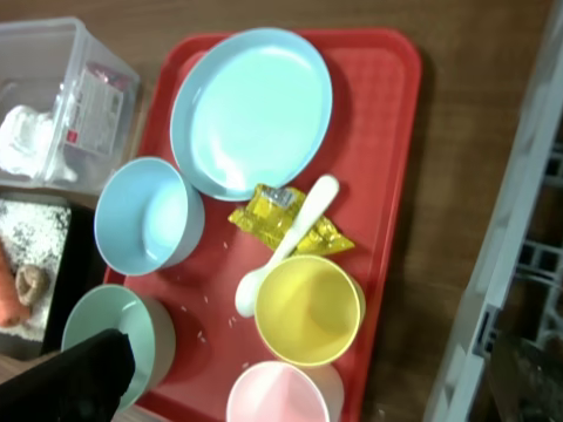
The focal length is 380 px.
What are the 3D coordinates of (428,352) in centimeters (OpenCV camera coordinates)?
(12.0, 11.5, 30.1)

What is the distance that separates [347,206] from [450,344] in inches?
5.60

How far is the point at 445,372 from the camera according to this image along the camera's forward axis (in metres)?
0.26

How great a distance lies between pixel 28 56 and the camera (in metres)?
0.51

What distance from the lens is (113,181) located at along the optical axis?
410 mm

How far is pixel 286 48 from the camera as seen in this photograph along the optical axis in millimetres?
393

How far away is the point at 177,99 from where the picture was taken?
42.8 cm

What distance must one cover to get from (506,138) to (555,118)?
0.344 feet

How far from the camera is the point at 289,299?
1.037ft

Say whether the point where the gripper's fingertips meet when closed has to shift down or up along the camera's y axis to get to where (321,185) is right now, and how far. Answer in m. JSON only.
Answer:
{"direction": "up", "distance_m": 0.057}

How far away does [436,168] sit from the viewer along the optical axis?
1.064 ft

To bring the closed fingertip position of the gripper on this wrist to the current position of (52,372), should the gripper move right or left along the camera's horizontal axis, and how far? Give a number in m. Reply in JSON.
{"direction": "left", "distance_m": 0.048}

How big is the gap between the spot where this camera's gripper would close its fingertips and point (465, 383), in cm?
15.4

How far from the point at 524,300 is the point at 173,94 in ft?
1.38

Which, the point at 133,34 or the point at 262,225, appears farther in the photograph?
the point at 133,34

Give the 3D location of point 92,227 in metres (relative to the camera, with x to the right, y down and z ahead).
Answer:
(-0.221, 0.020, 0.459)

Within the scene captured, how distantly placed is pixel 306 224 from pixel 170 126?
194mm

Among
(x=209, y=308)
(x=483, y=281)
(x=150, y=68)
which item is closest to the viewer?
(x=483, y=281)

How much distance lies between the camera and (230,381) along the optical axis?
14.30 inches

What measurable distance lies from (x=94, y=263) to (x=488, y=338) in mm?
424

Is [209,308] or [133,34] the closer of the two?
[209,308]

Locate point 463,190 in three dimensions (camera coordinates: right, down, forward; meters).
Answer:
(0.155, -0.017, 0.312)

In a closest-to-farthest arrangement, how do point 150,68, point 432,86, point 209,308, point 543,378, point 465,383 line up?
point 543,378 → point 465,383 → point 432,86 → point 209,308 → point 150,68

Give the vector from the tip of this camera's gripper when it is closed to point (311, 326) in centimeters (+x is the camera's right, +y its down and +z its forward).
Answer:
(2.0, 6.5, 23.3)

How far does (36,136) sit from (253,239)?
321mm

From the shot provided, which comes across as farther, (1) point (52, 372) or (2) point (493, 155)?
(2) point (493, 155)

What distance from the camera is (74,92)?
40.0cm
